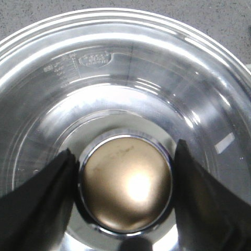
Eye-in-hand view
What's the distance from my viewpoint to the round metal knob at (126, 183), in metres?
0.105 metres
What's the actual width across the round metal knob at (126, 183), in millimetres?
40 millimetres
